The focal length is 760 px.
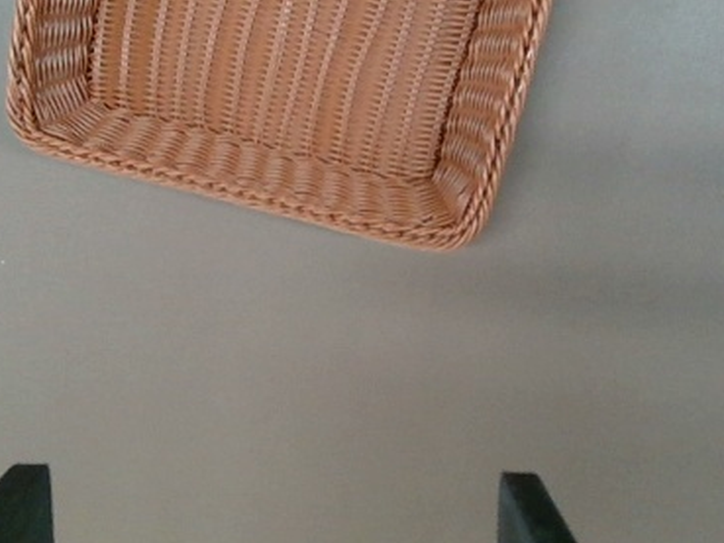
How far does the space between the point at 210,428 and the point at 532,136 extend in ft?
1.158

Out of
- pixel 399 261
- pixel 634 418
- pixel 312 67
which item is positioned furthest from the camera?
pixel 634 418

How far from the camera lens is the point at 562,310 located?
2.032 feet

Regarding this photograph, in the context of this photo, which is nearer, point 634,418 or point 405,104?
point 405,104

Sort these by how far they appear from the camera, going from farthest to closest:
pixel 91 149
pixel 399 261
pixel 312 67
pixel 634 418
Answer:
pixel 634 418, pixel 399 261, pixel 312 67, pixel 91 149

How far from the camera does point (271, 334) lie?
61.9 centimetres

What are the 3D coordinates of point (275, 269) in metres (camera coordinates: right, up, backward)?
(-0.069, 0.002, -0.604)

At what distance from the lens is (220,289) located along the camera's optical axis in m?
0.607

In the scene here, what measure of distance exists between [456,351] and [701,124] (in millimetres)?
256

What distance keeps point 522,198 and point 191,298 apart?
273mm

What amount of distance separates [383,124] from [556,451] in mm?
311

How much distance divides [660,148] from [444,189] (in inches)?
6.65

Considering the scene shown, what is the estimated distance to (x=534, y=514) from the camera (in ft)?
0.442

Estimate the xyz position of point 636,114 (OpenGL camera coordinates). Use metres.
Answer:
(0.206, 0.119, -0.575)

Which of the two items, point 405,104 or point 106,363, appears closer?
point 405,104

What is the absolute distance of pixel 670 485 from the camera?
2.184 ft

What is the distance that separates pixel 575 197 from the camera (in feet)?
1.945

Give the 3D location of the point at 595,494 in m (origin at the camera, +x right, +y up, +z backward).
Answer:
(0.197, -0.189, -0.667)

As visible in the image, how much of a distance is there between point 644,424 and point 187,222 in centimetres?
41.0

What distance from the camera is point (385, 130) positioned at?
1.883 ft

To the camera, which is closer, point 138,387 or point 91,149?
point 91,149

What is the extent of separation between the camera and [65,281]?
0.603 metres

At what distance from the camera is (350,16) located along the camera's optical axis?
0.549 meters
